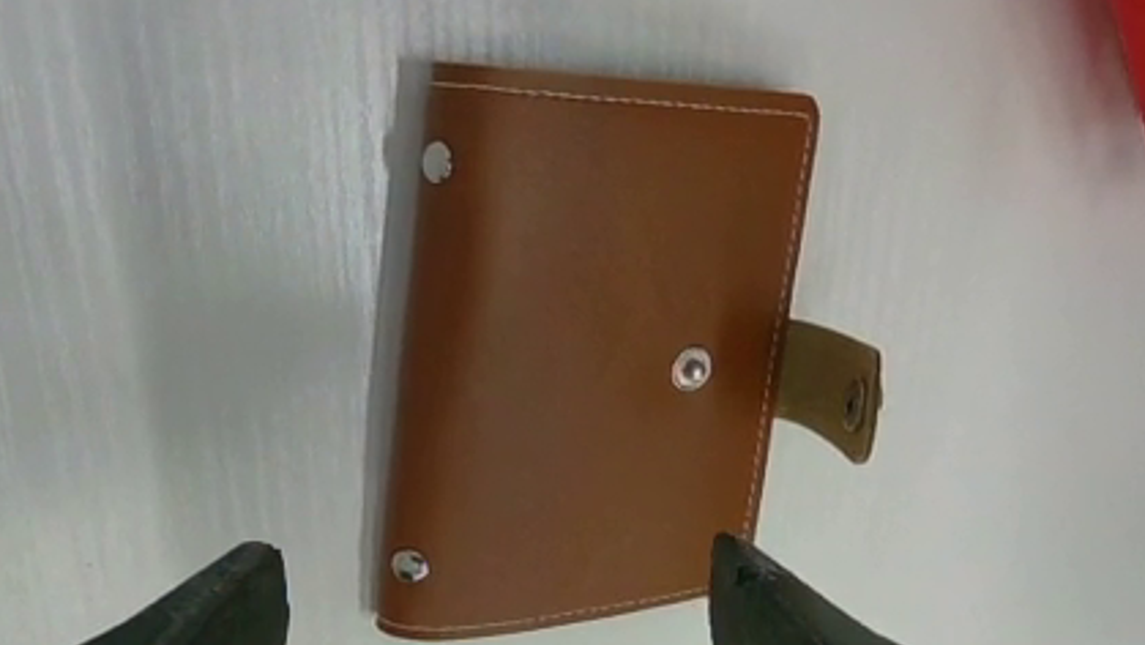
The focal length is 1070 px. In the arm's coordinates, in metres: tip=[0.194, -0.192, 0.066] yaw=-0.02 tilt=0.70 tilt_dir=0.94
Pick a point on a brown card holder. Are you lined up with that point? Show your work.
Brown card holder: at (597, 359)
Going straight down, the gripper lands at: (367, 454)
Offset right in the picture ≈ 0.041 m
Offset up in the picture ≈ 0.016 m
Picture right, in the arm's axes = (cos(yaw), sin(yaw)) = (cos(-0.02), sin(-0.02)) = (1.000, -0.020)
Picture up, in the arm's axes = (-sin(yaw), cos(yaw)) = (0.020, 1.000)
Move = offset right × picture right + offset up × picture up = 0.041 × (1.000, -0.020) + 0.016 × (0.020, 1.000) = (0.041, 0.015) m
Target = tip + move = (0.194, -0.192) + (0.041, 0.015) = (0.235, -0.177) m
Distance to move = √(0.041² + 0.015²) = 0.044 m
Lined up (within 0.02 m)? 0.044 ≥ 0.02, so no
